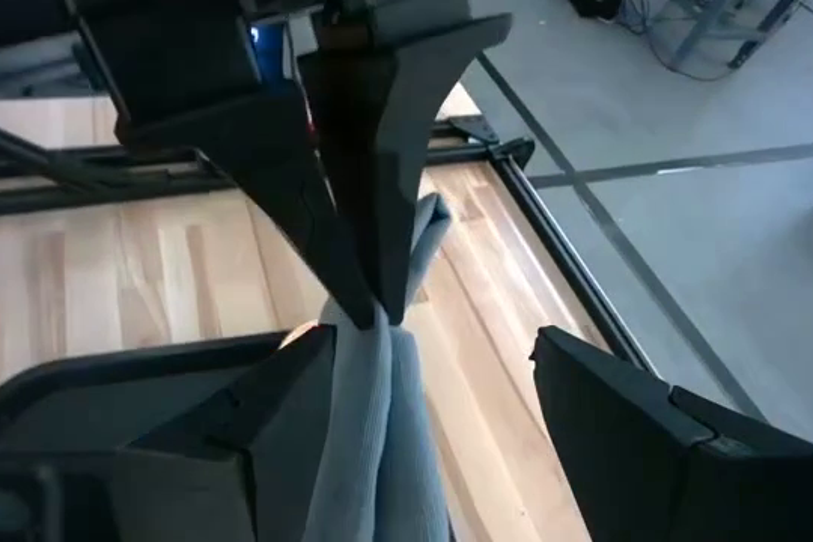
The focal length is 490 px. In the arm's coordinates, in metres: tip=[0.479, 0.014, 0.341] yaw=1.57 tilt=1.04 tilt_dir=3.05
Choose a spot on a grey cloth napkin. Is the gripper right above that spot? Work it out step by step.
Grey cloth napkin: at (377, 496)
Going straight down, the gripper lands at: (425, 400)
Offset right in the image ~ -0.011 m
Offset up in the image ~ -0.021 m
Image right, in the arm's axes = (cos(yaw), sin(yaw)) = (cos(1.57), sin(1.57)) = (0.001, 1.000)
Image up, in the arm's axes = (-sin(yaw), cos(yaw)) = (-1.000, 0.001)
Move = offset right * image right + offset up * image up = -0.011 * (0.001, 1.000) + (-0.021) * (-1.000, 0.001) = (0.021, -0.011) m
New position = tip + move = (0.479, 0.014) + (0.021, -0.011) = (0.500, 0.003) m
Distance to move = sqrt(0.021**2 + (-0.011)**2) = 0.024 m
Lined up (within 0.02 m)? 0.024 >= 0.02, so no
